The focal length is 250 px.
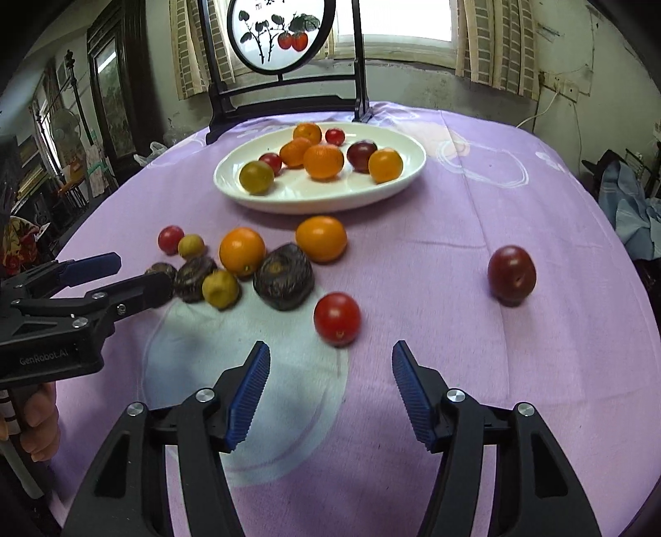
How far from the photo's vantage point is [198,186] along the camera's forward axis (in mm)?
318

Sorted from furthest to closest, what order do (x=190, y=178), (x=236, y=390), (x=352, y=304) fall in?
(x=190, y=178)
(x=352, y=304)
(x=236, y=390)

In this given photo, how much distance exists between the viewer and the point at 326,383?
13.9 cm

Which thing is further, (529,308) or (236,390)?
(529,308)

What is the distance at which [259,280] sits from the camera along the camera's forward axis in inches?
6.71

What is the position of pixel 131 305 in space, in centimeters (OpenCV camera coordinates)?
(-9.5, 1.1, 9.3)

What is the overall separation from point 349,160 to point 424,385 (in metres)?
0.26

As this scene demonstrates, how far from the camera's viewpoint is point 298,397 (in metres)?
0.14

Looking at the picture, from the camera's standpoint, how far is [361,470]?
104 millimetres

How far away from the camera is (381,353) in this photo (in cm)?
14.9

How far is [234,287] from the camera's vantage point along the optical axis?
0.17 meters

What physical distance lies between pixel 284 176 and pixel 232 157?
90mm

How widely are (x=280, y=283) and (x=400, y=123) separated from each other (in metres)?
0.41

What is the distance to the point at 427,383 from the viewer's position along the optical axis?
0.272ft

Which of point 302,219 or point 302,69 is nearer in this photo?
point 302,219

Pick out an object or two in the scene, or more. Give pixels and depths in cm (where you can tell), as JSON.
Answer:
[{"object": "white plate", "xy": [315, 194]}, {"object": "dark red tomato", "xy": [511, 274], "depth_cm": 14.3}]

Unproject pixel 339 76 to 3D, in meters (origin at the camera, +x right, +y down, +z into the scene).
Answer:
(0.015, -0.394, 0.371)

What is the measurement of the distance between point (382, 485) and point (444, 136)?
465 mm
